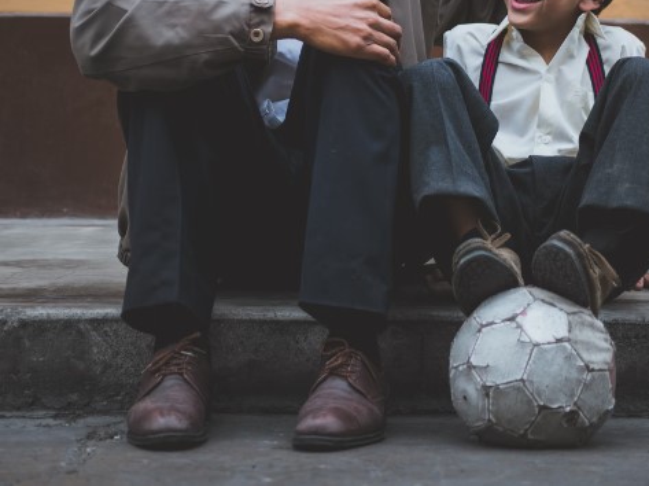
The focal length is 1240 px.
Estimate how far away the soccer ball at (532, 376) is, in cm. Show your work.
Endpoints: (448, 367), (615, 367)
True size ≈ 29.0 cm
Apparent size = 615 - 448 = 167 px
Distance = focal length * true size / apparent size = 1240 * 29.0 / 167 = 215.3 cm
